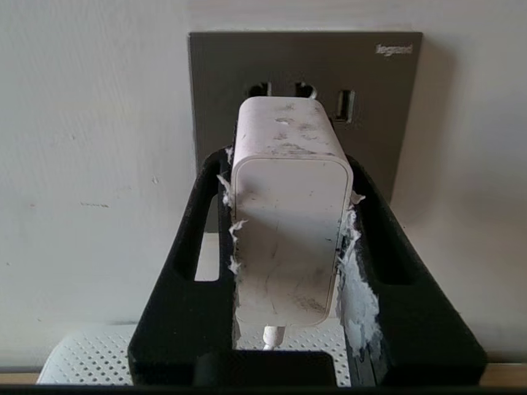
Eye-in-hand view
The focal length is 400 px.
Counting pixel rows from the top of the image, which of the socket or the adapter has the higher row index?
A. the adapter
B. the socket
A
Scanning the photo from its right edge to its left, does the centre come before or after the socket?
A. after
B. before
A
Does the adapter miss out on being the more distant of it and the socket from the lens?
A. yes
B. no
A
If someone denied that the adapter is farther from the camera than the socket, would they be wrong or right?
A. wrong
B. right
B
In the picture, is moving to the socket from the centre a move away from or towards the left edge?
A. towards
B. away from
B
